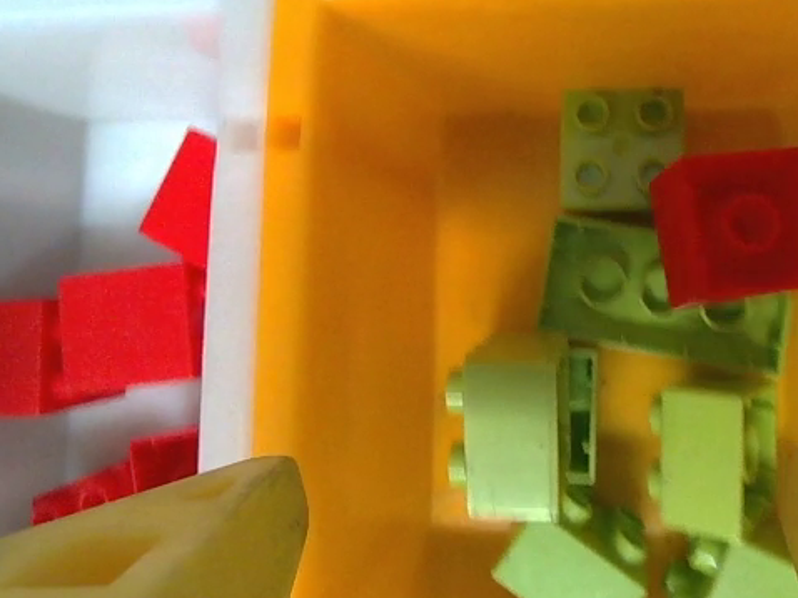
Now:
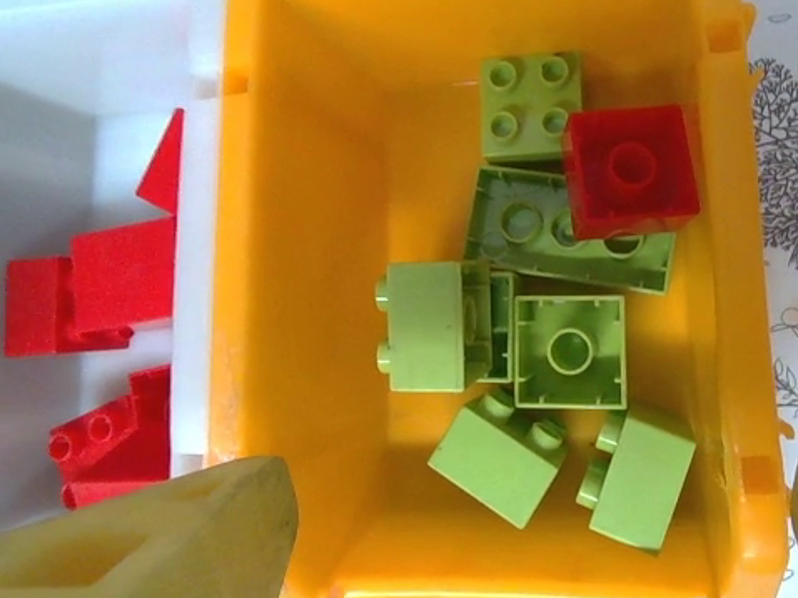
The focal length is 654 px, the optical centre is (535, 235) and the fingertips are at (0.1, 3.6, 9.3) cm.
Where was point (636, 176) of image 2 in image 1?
[755, 236]
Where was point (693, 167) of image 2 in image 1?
out of view
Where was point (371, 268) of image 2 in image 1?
[419, 326]
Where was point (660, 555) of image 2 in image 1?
out of view
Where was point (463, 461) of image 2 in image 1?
[535, 577]
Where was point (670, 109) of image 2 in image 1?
[794, 153]
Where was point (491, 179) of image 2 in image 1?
[570, 232]
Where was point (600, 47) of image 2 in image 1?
[714, 84]
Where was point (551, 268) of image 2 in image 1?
[641, 340]
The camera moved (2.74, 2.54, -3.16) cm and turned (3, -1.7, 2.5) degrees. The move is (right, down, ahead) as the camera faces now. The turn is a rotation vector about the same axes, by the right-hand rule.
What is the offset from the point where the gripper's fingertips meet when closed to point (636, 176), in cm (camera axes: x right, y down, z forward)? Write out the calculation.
Match in image 1: (755, 236)
Lens distortion: small
Corrected for the turn = (755, 236) rotated by (-3, 1.7, -2.5) degrees = (778, 260)
Disparity in x = 778 - 636 = 142 px
Pixels from centre = 778 - 535 = 243 px
Depth = (focal length * move right - pixels from centre * move ahead) / disparity = (654 * 2.74 - 243 * (-3.16)) / 142 = (1791.96 - (-767.88)) / 142 = 2559.84 / 142 = 18.0 cm
Right of the camera = (x - centre x) * depth / focal length = (636 - 535) * 18.0 / 654 = 2.8 cm
Down from the camera = (y - centre y) * depth / focal length = (176 - 235) * 18.0 / 654 = -1.6 cm
Offset = (right, down, depth) - fingertips = (2.8, -1.6, 18.0) - (0.1, 3.6, 9.3) = (2.7, -5.2, 8.7) cm
Is that point where the fingertips would close? no
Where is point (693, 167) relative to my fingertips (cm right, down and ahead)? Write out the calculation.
Match in image 1: out of view, so can't triangulate
Estimated depth: about 16.6 cm
Right of the camera = (x - centre x) * depth / focal length = (693 - 535) * 16.6 / 654 = 4.0 cm
Down from the camera = (y - centre y) * depth / focal length = (167 - 235) * 16.6 / 654 = -1.7 cm
Offset = (right, down, depth) - fingertips = (4.0, -1.7, 16.6) - (0.1, 3.6, 9.3) = (3.9, -5.3, 7.3) cm
Is that point where the fingertips would close? no
